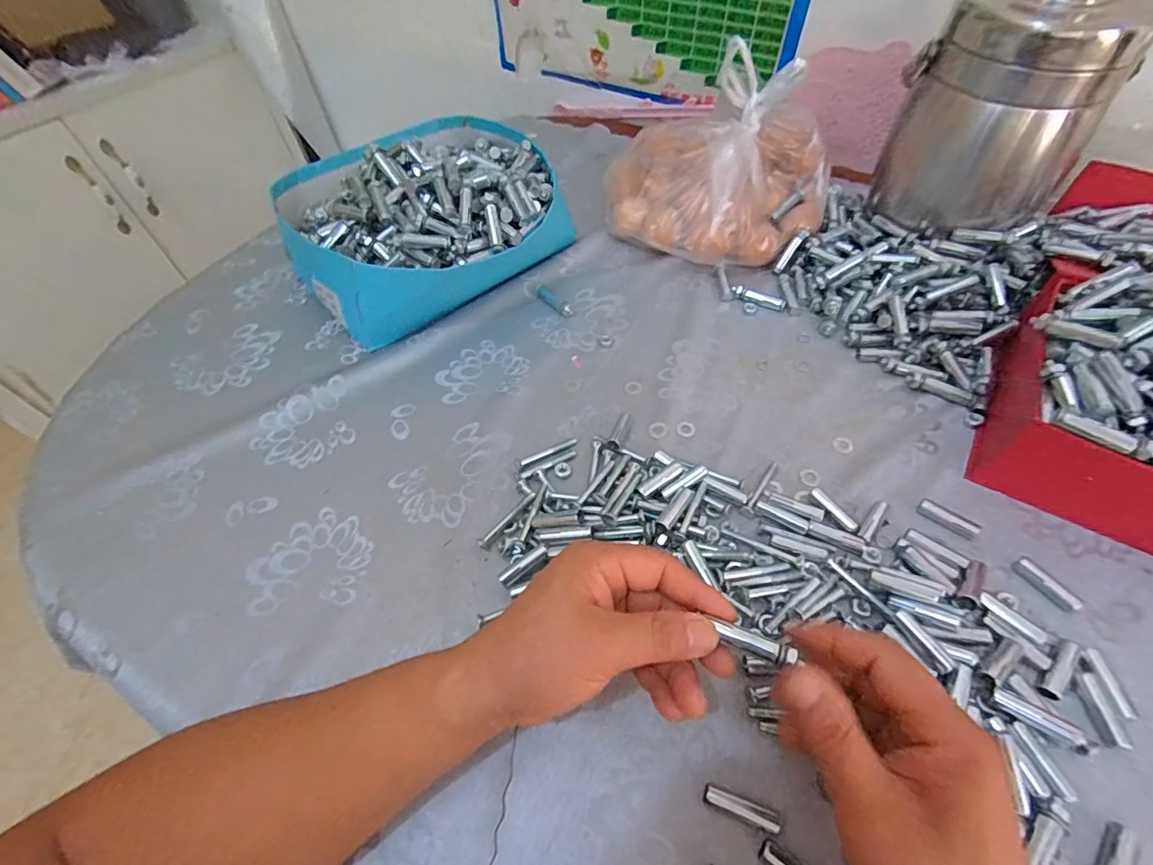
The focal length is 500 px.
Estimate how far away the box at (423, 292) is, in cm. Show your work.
Edge pixels: (300, 277), (546, 154)
True span ≈ 30.5 cm
Span in pixels = √((546 − 300)² + (277 − 154)²) = 275 px
Distance from the camera = focal length × true span ÷ span in pixels = 500 × 30.5 ÷ 275 = 55.5 cm
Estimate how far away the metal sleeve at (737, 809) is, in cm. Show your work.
Edge pixels: (703, 791), (781, 827)
True span ≈ 4.7 cm
Span in pixels = √((781 − 703)² + (827 − 791)²) = 86 px
Distance from the camera = focal length × true span ÷ span in pixels = 500 × 4.7 ÷ 86 = 27.3 cm
